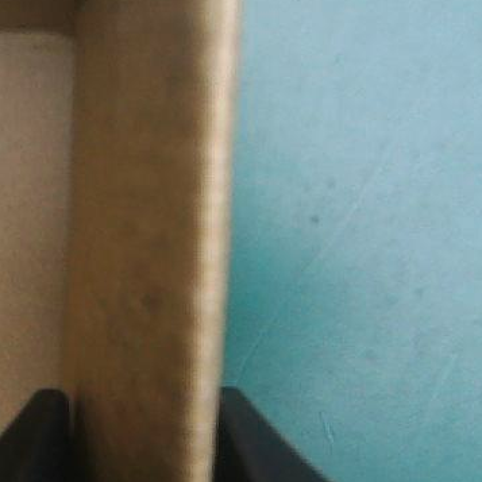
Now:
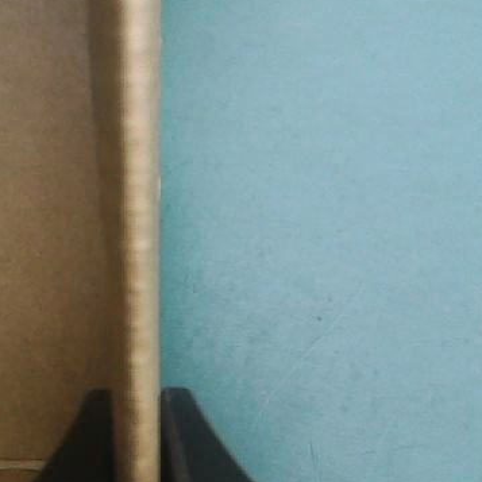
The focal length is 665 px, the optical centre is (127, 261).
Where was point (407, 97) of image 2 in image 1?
out of view
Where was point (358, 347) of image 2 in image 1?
[372, 258]
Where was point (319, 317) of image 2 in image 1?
[301, 220]
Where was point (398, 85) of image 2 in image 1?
out of view
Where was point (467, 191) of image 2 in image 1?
out of view
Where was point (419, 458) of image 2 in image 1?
out of view
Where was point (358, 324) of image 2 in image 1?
[370, 219]
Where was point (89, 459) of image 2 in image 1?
on the gripper
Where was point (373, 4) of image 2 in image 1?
out of view
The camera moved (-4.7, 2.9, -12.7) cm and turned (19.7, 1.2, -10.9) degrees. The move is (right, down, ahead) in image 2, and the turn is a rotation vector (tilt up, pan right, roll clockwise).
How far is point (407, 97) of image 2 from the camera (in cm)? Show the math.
Match in image 1: out of view, so can't triangulate
Depth ≈ 30.0 cm
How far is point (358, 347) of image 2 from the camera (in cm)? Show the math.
Match in image 1: (372, 258)
Lens distortion: small
With the camera's turn undone = (372, 258) rotated by (-19.7, -1.2, 10.9) degrees = (347, 543)
Parallax in y = 543 − 347 = 196 px
Pixels from centre = 543 − 261 = 282 px
Depth = (focal length × move down − pixels from centre × move ahead) ÷ parallax = (665 × 2.9 − 282 × (-12.7)) ÷ 196 = (1928.5 − (-3581.4)) ÷ 196 = 5509.9 ÷ 196 = 28.1 cm
